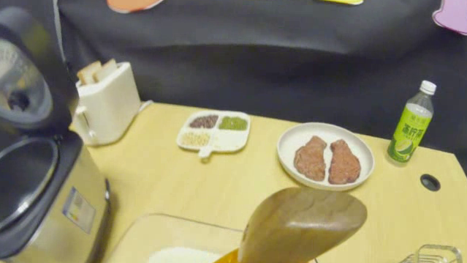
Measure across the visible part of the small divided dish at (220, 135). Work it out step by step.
Actual span ≈ 16.6 cm
Edge pixels: (178, 133), (248, 136)
Apparent span = √((248 - 178)² + (136 - 133)²) = 70 px
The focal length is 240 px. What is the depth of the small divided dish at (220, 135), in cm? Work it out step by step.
Distance from the camera = focal length · actual span / apparent span = 240 · 16.6 / 70 = 56.9 cm
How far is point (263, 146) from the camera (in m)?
0.522
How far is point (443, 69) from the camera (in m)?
0.498
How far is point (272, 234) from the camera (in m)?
0.076
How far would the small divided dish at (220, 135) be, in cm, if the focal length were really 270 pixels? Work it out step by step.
Distance from the camera = focal length · actual span / apparent span = 270 · 16.6 / 70 = 64.0 cm
